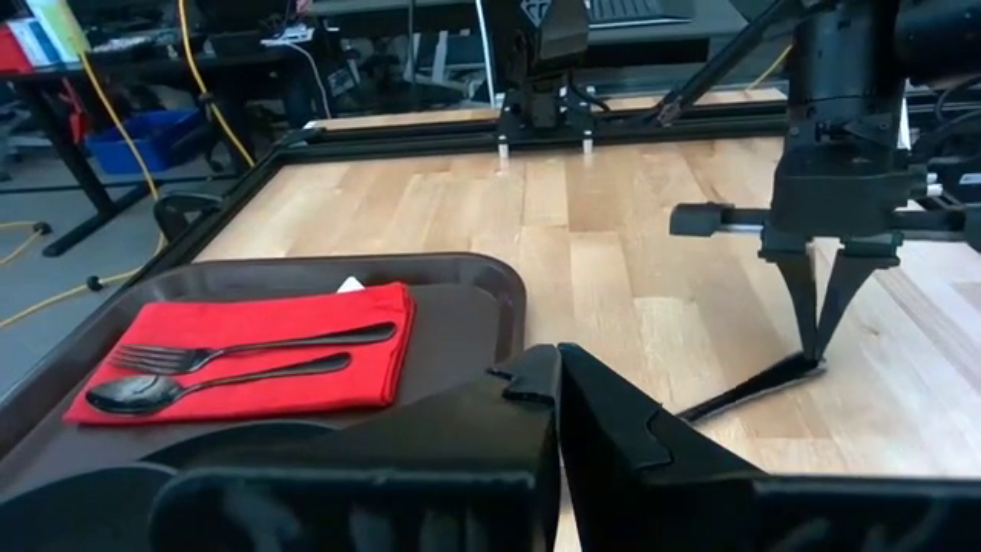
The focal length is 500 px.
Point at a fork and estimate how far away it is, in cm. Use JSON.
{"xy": [164, 361], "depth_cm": 37.8}
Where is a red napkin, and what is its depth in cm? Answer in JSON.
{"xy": [178, 324], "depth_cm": 40.6}
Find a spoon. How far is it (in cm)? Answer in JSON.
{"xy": [134, 396], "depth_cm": 34.5}
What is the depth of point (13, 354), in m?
1.856
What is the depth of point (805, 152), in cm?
30.3
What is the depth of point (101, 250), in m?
2.437
